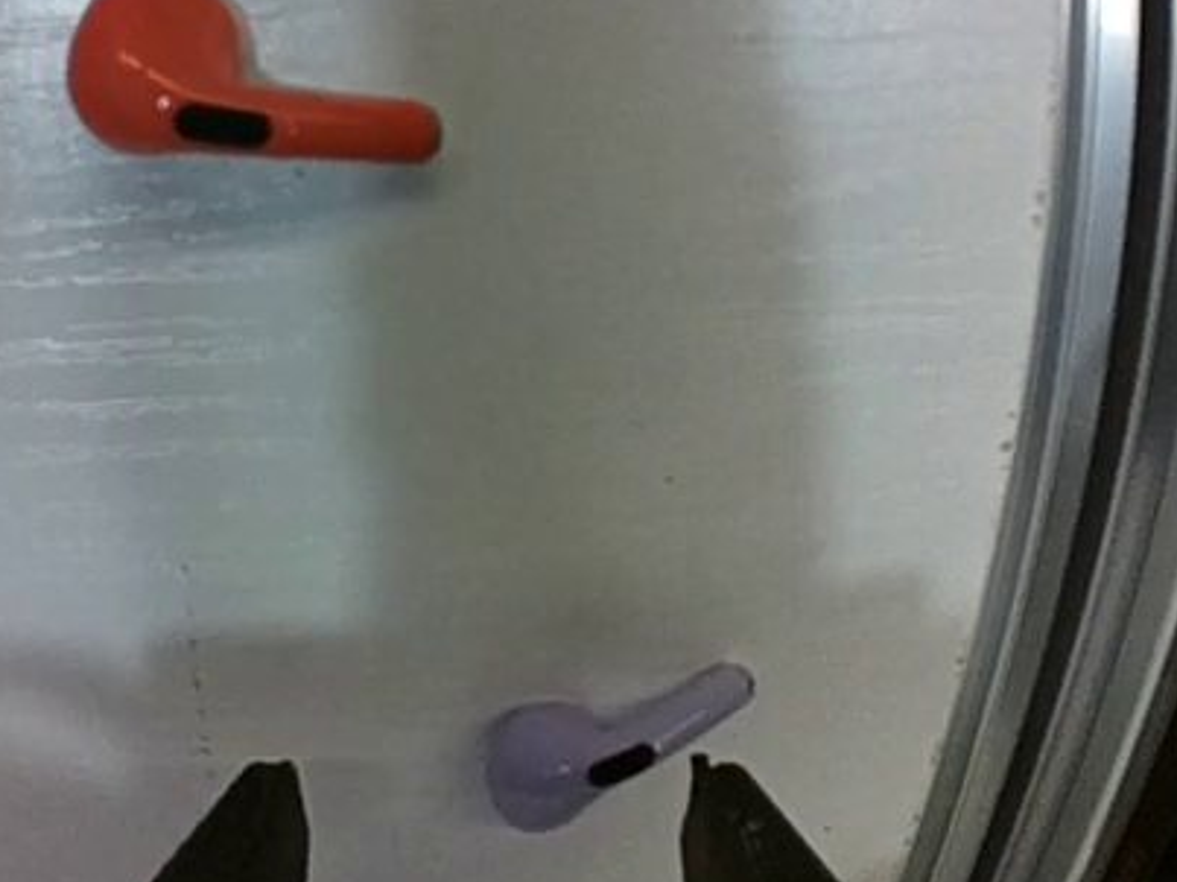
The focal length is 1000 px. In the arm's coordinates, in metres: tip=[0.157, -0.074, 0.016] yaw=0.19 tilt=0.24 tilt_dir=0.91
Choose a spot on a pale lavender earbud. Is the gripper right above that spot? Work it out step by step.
Pale lavender earbud: pixel (553, 757)
Where the gripper would land: (468, 719)
Error right in the image ~ 0.009 m
Error up in the image ~ -0.003 m
Image right, in the arm's axes = (cos(yaw), sin(yaw)) = (cos(0.19), sin(0.19)) = (0.982, 0.189)
Image up, in the arm's axes = (-sin(yaw), cos(yaw)) = (-0.189, 0.982)
Move = error right * image right + error up * image up = 0.009 * (0.982, 0.189) + (-0.003) * (-0.189, 0.982) = (0.009, -0.001) m
Goal = tip + move = (0.157, -0.074) + (0.009, -0.001) = (0.166, -0.075) m
Distance to move = sqrt(0.009**2 + (-0.001)**2) = 0.009 m
Lined up (within 0.02 m)? 0.009 < 0.02, so yes
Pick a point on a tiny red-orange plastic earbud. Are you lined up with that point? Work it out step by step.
Tiny red-orange plastic earbud: pixel (159, 48)
Where the gripper would land: (468, 719)
Error right in the image ~ -0.026 m
Error up in the image ~ 0.075 m
Image right, in the arm's axes = (cos(yaw), sin(yaw)) = (cos(0.19), sin(0.19)) = (0.982, 0.189)
Image up, in the arm's axes = (-sin(yaw), cos(yaw)) = (-0.189, 0.982)
Move = error right * image right + error up * image up = -0.026 * (0.982, 0.189) + 0.075 * (-0.189, 0.982) = (-0.040, 0.069) m
Goal = tip + move = (0.157, -0.074) + (-0.040, 0.069) = (0.117, -0.005) m
Distance to move = sqrt((-0.040)**2 + 0.069**2) = 0.080 m
Lined up (within 0.02 m)? 0.080 >= 0.02, so no
